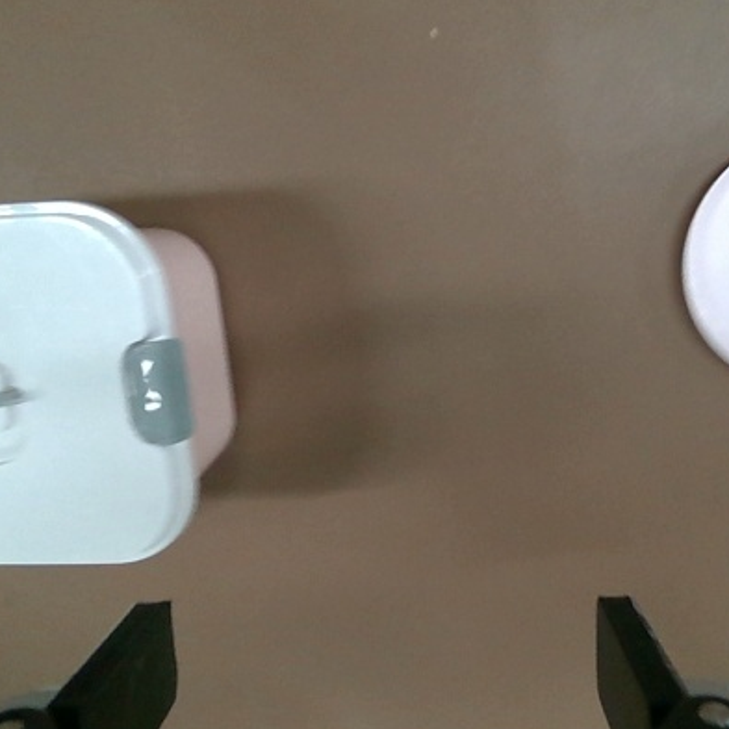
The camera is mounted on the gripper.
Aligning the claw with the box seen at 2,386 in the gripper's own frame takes 262 mm to the left and 3 mm up.
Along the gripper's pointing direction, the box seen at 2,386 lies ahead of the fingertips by 298 mm.
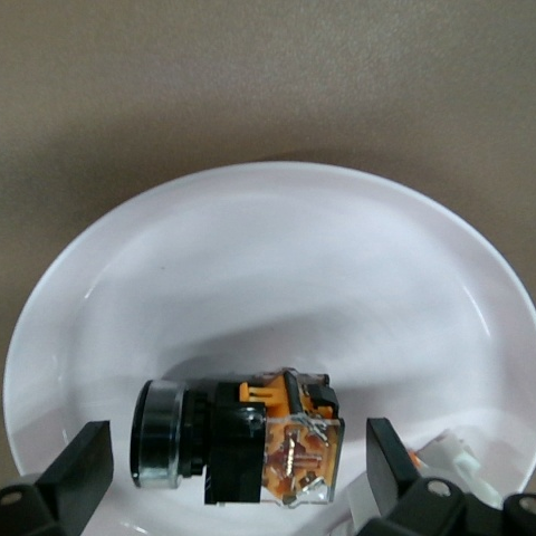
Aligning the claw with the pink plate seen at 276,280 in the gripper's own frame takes 14 mm to the right and 57 mm up.
